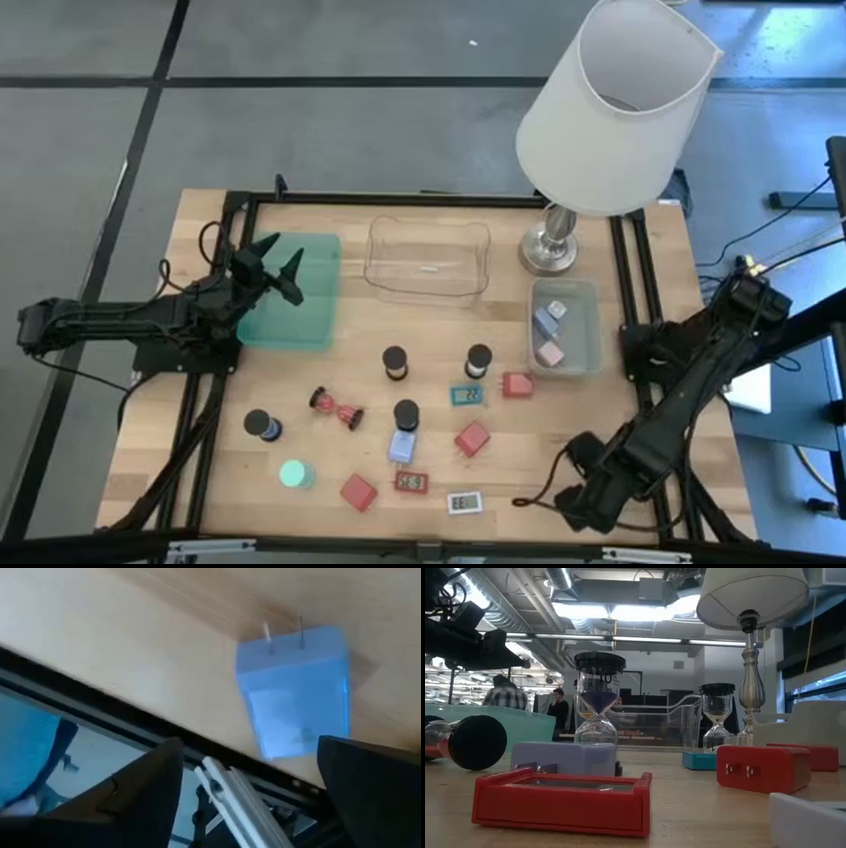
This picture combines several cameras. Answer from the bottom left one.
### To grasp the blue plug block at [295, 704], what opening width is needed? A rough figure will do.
4 cm

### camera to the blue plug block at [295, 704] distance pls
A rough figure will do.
13 cm

